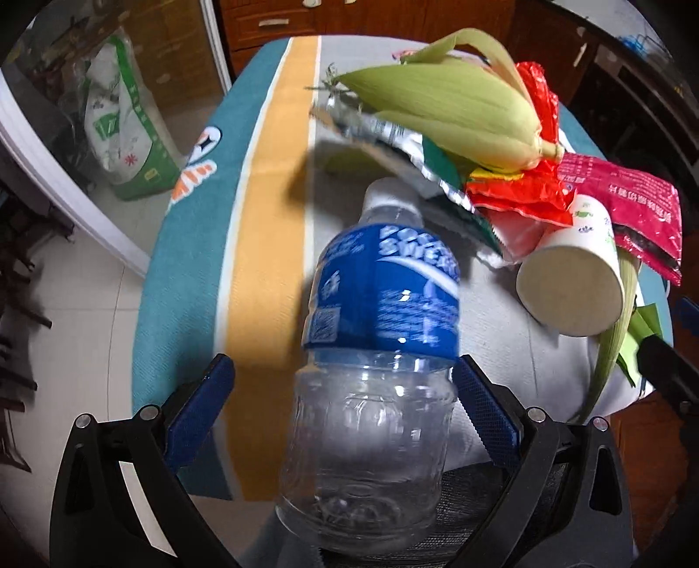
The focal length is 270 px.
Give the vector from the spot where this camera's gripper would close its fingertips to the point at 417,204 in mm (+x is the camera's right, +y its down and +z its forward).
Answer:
(40, -77, 2)

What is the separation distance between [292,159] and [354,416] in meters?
0.185

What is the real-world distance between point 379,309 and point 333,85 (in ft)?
0.913

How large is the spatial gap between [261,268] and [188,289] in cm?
5.0

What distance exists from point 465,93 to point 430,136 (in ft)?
0.151

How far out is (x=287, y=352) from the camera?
138mm

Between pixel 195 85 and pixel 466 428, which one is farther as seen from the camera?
pixel 195 85

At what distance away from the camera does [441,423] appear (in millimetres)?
80

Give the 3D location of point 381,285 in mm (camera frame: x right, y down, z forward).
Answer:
(13, 0, 86)

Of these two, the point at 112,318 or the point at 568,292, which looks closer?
the point at 568,292

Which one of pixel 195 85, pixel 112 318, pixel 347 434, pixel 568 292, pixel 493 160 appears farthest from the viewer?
pixel 195 85

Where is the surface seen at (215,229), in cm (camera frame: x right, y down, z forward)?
(-8.7, -3.8, 16.7)

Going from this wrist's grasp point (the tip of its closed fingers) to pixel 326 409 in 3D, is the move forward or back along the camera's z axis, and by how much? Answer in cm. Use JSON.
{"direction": "back", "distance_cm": 5.4}

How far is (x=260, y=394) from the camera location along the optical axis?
0.129 meters

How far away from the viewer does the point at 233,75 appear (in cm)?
86.5

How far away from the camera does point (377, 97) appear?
0.615 ft

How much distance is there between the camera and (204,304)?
14.7 cm

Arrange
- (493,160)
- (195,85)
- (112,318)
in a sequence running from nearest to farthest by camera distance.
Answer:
(493,160)
(112,318)
(195,85)

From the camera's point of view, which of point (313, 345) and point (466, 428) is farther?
point (466, 428)

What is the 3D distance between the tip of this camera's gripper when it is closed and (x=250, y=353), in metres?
0.050

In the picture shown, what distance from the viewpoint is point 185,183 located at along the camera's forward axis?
0.184 metres

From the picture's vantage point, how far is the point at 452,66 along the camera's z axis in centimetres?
14.7

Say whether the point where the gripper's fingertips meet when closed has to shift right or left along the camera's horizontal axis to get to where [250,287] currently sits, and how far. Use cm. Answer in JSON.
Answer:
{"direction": "left", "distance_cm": 5.3}

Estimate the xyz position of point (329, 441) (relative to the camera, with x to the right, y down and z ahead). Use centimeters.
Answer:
(-0.4, 4.8, 7.2)

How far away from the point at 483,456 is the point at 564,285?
0.110 m

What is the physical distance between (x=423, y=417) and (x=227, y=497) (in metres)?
0.122

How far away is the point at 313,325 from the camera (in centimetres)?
9.4
